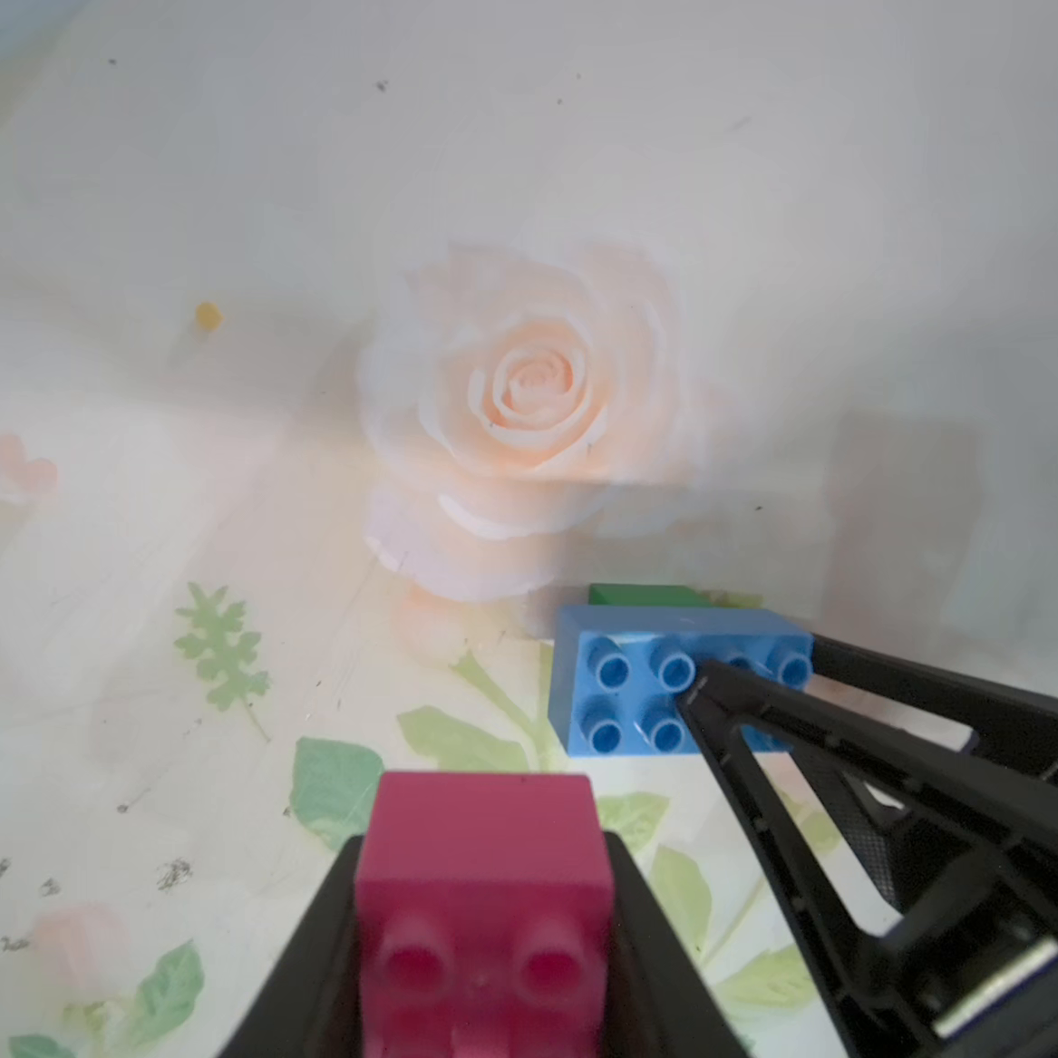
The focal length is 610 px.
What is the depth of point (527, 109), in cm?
16.2
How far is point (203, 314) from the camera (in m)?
0.158
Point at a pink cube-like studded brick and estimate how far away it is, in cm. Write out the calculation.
Position in the image: (484, 886)
Endpoints: (360, 930), (608, 930)
Apparent size = 608 − 360 = 248 px
True size ≈ 3.0 cm
Distance = focal length × true size ÷ apparent size = 610 × 3.0 ÷ 248 = 7.4 cm
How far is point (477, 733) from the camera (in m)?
0.192
